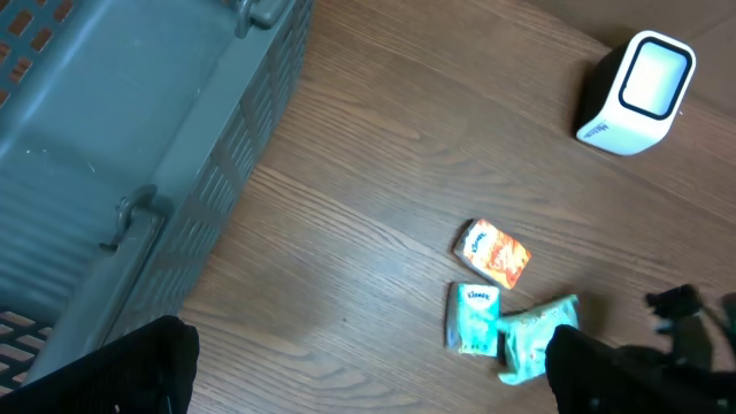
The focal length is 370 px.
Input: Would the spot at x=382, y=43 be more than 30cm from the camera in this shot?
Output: yes
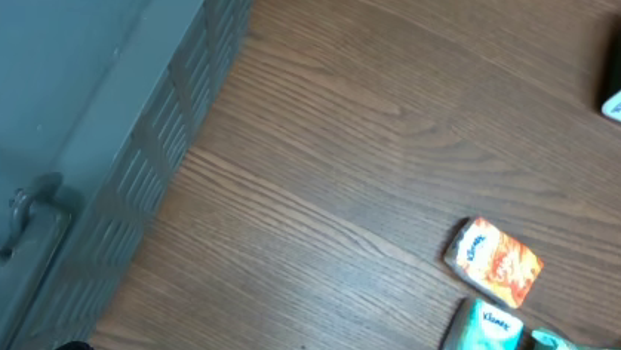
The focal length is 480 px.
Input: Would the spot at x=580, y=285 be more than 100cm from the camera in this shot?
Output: no
